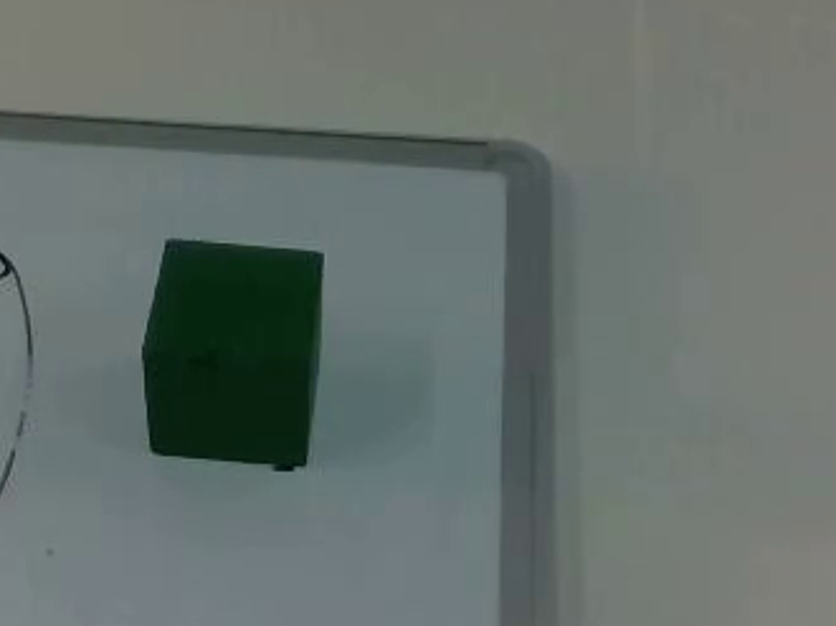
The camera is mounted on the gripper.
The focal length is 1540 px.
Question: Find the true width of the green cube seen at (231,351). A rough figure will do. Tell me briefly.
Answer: 5 cm wide.

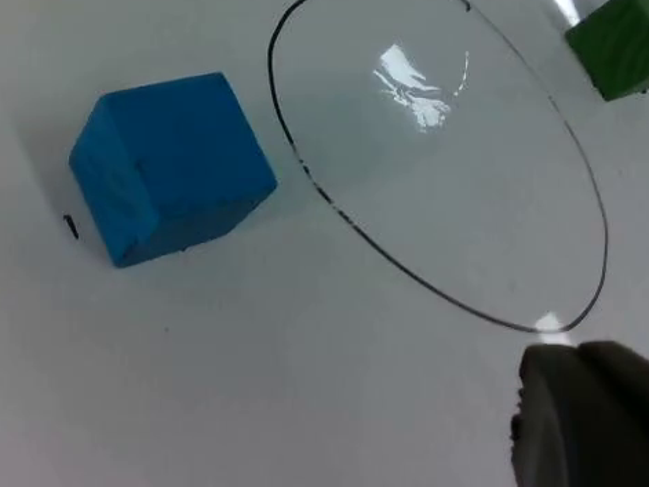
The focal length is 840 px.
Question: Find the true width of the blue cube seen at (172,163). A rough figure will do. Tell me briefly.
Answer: 7 cm wide.

